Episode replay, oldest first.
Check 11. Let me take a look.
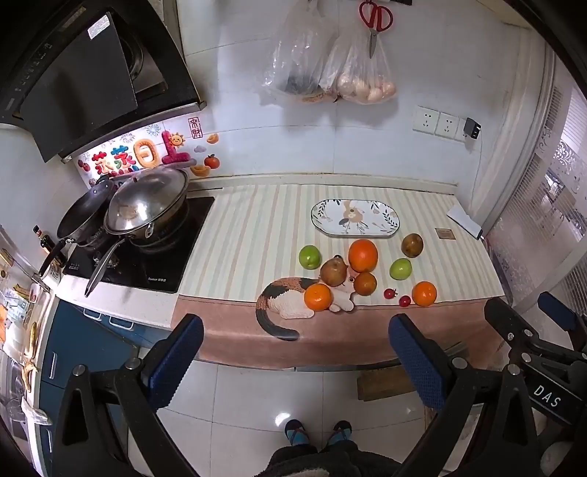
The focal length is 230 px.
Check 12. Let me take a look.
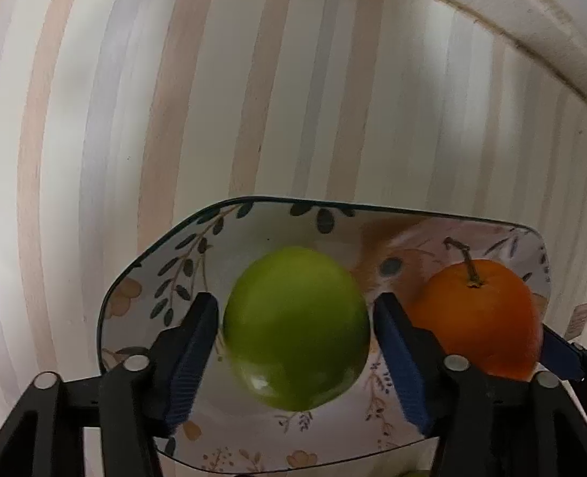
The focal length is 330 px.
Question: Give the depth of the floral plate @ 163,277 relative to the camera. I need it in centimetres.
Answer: 12.1 centimeters

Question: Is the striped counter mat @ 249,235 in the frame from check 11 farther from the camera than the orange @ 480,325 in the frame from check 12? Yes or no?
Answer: yes

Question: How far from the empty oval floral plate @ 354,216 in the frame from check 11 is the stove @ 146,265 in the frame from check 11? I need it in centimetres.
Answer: 67.6 centimeters

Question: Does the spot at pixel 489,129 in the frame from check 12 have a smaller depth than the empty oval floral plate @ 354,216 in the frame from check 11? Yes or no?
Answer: yes

